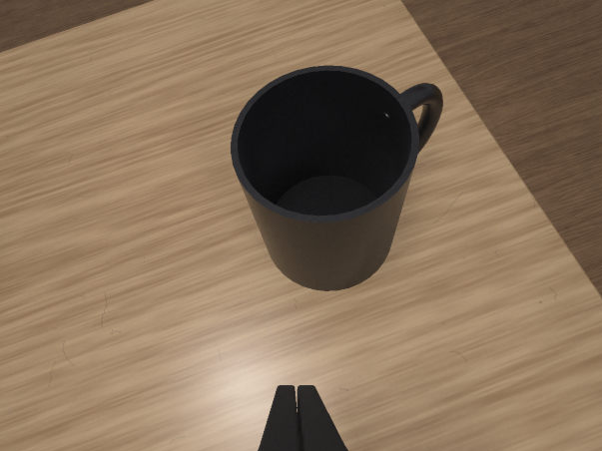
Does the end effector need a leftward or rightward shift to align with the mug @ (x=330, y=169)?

Pretty sure it's right.

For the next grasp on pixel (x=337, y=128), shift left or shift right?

Right!

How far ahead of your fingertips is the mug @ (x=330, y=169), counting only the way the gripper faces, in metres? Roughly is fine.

Close to 0.14 metres.

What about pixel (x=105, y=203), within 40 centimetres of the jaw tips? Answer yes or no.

Yes.

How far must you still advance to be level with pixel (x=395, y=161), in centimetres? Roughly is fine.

Estimated 9 centimetres.

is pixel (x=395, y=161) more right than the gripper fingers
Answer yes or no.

Yes.

